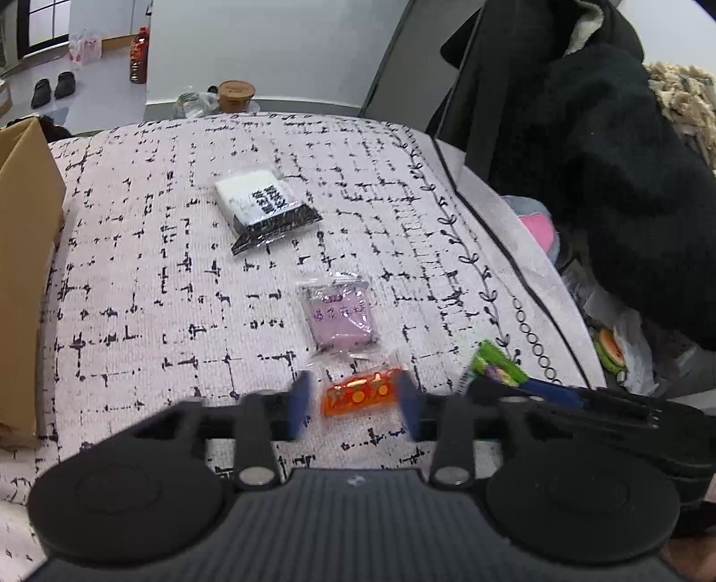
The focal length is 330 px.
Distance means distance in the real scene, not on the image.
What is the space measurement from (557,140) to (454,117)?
15.3cm

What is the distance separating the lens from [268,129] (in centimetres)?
31.4

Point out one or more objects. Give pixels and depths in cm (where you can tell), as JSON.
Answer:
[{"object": "cardboard box", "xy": [23, 269]}, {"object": "patterned cloth", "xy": [148, 287], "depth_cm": 19.2}, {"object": "purple packet", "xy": [343, 316], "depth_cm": 20.4}, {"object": "small orange packet", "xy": [358, 394], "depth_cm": 18.5}]

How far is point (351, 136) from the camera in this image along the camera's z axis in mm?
335

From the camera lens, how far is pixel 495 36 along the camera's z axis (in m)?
0.247

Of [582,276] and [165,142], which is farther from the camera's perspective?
[582,276]

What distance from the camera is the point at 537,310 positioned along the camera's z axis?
0.268m

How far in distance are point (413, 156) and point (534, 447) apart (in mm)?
335

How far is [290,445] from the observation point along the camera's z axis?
0.178 metres

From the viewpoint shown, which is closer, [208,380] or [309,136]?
[208,380]

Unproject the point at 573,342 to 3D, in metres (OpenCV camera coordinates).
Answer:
(0.191, 0.037, 0.247)

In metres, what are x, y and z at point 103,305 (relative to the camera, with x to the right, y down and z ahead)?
(-0.167, 0.004, 0.175)

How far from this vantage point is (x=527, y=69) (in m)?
0.260

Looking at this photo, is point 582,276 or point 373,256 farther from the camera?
point 582,276

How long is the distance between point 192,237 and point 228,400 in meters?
0.121

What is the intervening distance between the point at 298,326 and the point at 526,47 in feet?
1.178

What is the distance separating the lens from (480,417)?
89 millimetres

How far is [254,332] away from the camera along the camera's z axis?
204mm
